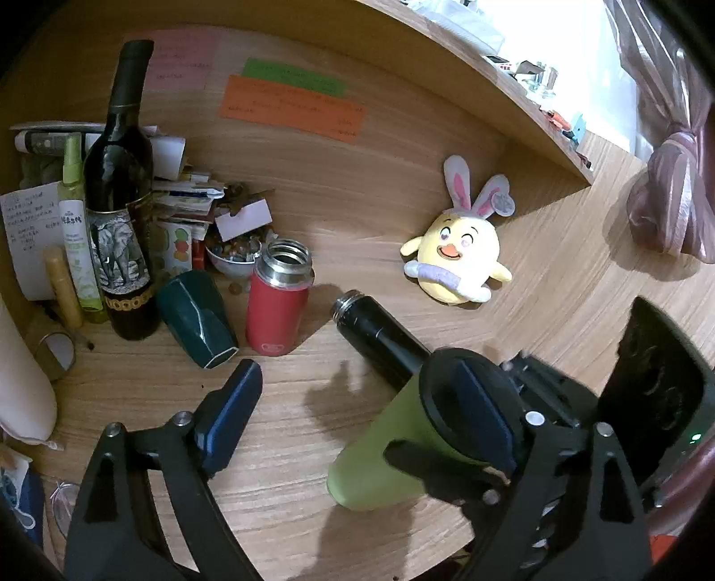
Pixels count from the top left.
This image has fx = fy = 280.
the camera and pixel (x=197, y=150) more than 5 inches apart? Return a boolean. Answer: true
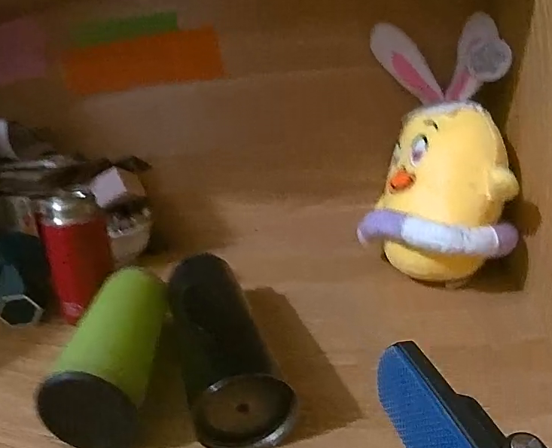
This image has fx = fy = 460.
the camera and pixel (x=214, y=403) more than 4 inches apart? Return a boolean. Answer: true
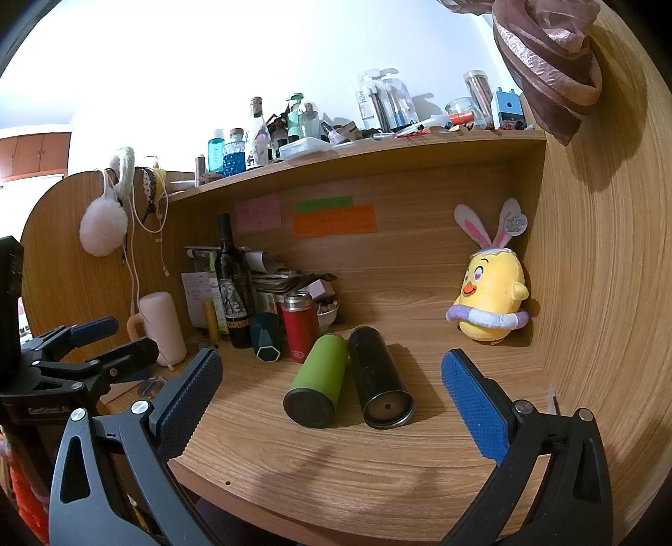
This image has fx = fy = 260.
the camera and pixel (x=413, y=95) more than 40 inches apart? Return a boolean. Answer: false
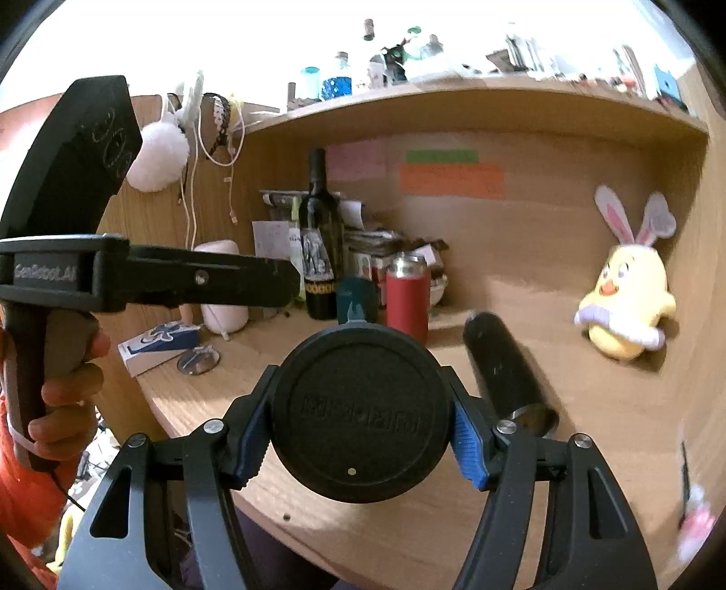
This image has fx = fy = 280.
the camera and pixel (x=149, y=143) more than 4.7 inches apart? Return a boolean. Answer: true
